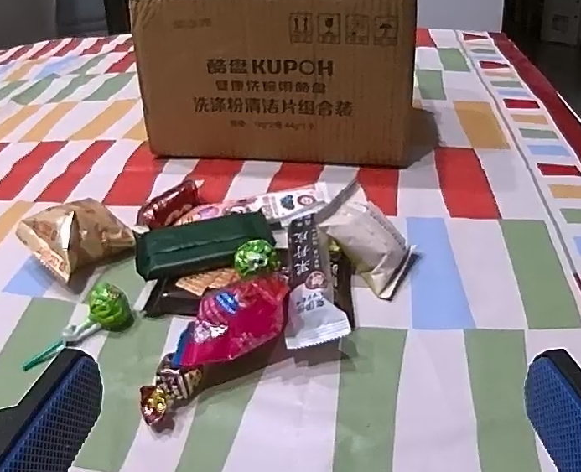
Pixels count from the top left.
Operator: Would the dark green pack at pixel (208,246) be farther from the viewpoint than the pink packet at pixel (235,313)? True or false?
Robot: true
Operator: Kindly provide the distance between the open cardboard box at pixel (275,70) and the point at (304,246). Answer in a sentence.
Robot: The segment joining the open cardboard box at pixel (275,70) and the point at (304,246) has a length of 0.164 meters.
Operator: What's the distance from my viewpoint to the open cardboard box at pixel (275,70)? Answer in a sentence.
Robot: The distance between the lens and the open cardboard box at pixel (275,70) is 0.391 meters.
Operator: Pick the farther one: the point at (425,78) or the green lollipop at pixel (103,310). Answer in a sentence.
Robot: Between the point at (425,78) and the green lollipop at pixel (103,310), the greater distance from the camera belongs to the point at (425,78).
Operator: What's the range from the camera to the gold triangular bag at pixel (73,240)? Answer in a sentence.
Robot: The camera is separated from the gold triangular bag at pixel (73,240) by 0.321 meters.
Operator: How far apart, point to point, are the gold triangular bag at pixel (73,240) and the white pack at pixel (370,243)? Answer in a sentence.
Robot: The gold triangular bag at pixel (73,240) and the white pack at pixel (370,243) are 0.191 meters apart.
Operator: What's the range from the camera to the white pack at pixel (370,243)? Answer in a sentence.
Robot: The estimated depth of the white pack at pixel (370,243) from the camera is 0.306 meters.
Operator: closer to camera: the point at (236,67) or the point at (304,246)? Answer in a sentence.
Robot: Comparing the point at (236,67) and the point at (304,246), the smaller distance from the camera belongs to the point at (304,246).
